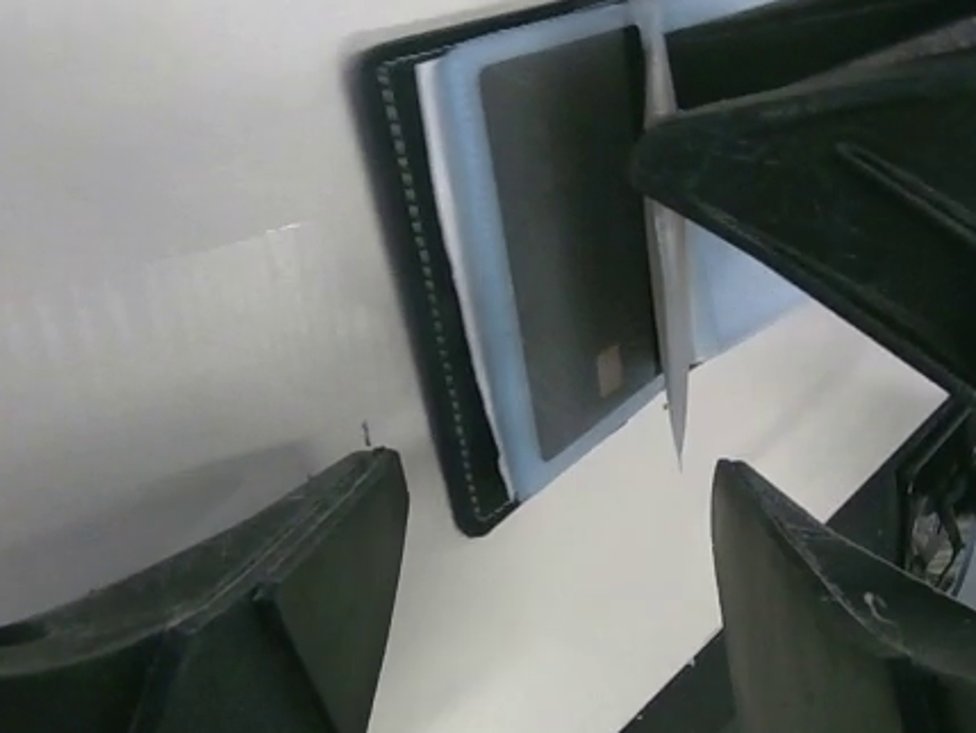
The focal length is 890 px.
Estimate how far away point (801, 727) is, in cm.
8.5
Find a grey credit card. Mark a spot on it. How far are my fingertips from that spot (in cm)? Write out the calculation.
Where the fingertips would meet: at (555, 470), depth ≈ 15.0 cm
Grey credit card: at (565, 103), depth ≈ 18.7 cm
Forward = object depth - fingertip depth = 18.7 - 15.0 = 3.7 cm
Right of the fingertips ≈ 0.1 cm
Down from the fingertips ≈ -7.3 cm
Distance = sqrt(forward^2 + right^2 + down^2) = sqrt(3.7^2 + 0.1^2 + (-7.3)^2) = 8.2 cm
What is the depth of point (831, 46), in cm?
20.2
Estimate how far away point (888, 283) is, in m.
0.164
